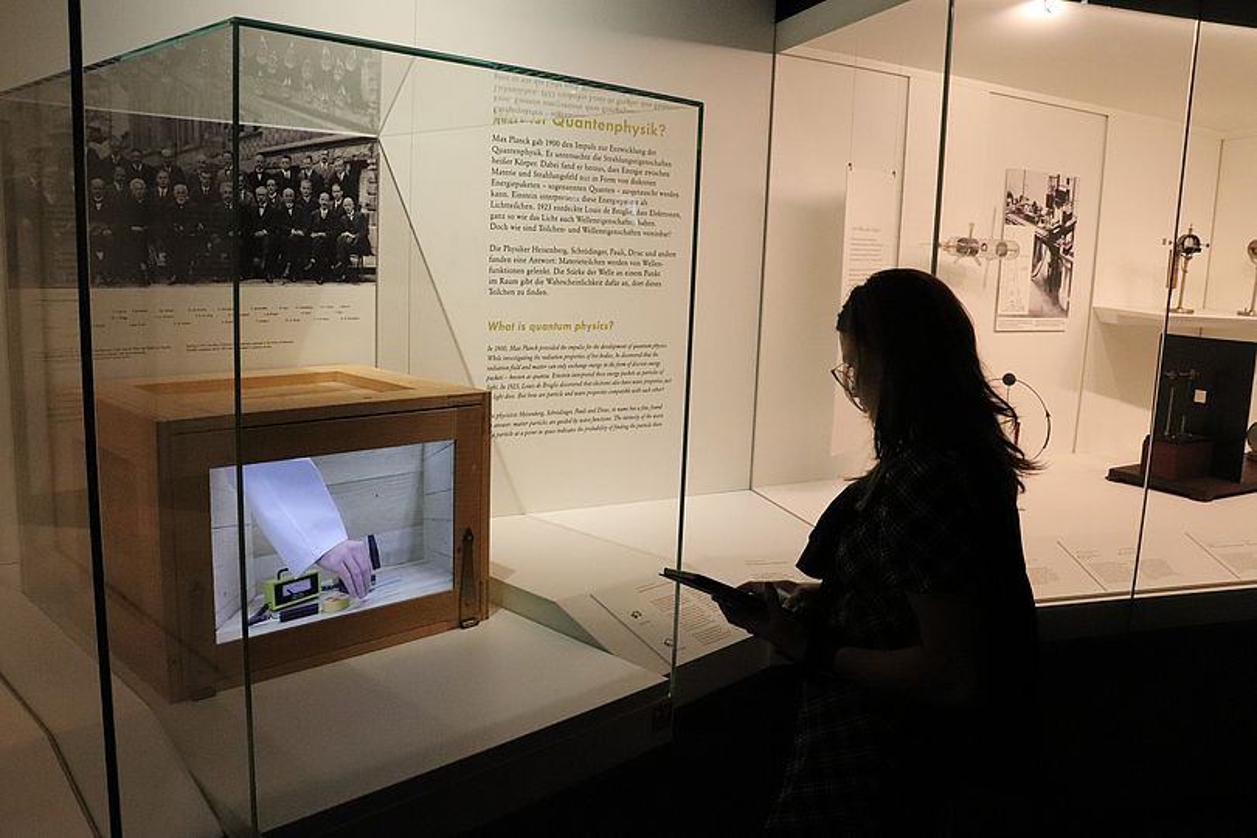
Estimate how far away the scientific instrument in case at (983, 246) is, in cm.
365.1
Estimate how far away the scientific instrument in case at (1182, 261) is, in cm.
362.5
